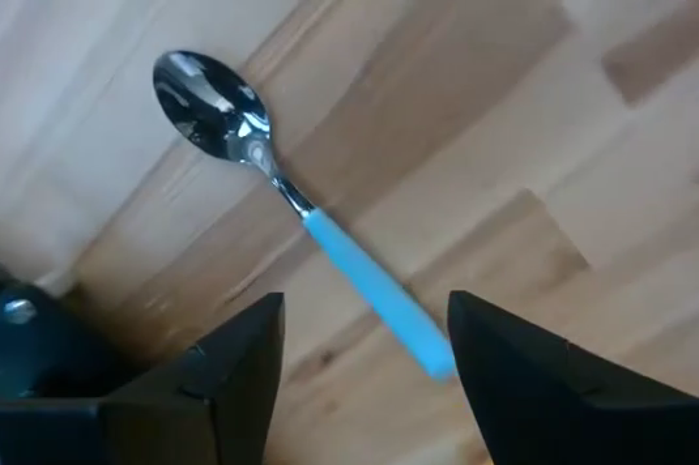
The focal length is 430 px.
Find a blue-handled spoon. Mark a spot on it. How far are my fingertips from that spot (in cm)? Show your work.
Where the fingertips would meet: pixel (371, 313), depth ≈ 11.0 cm
Blue-handled spoon: pixel (305, 216), depth ≈ 15.0 cm
Ahead = object depth - fingertip depth = 15.0 - 11.0 = 4.0 cm
Right of the fingertips ≈ -2.0 cm
Down from the fingertips ≈ -2.7 cm
Straight-line distance = sqrt(ahead^2 + right^2 + down^2) = sqrt(4.0^2 + (-2.0)^2 + (-2.7)^2) = 5.2 cm
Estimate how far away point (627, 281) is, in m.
0.156
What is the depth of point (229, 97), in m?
0.136
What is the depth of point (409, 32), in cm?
12.8
